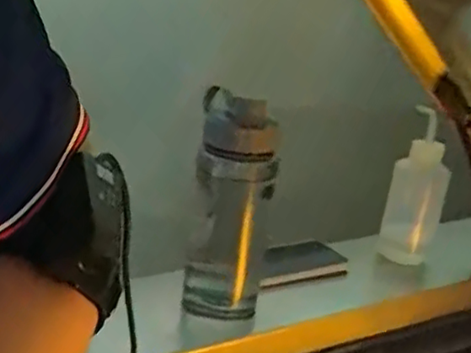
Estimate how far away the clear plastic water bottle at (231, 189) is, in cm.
73.5
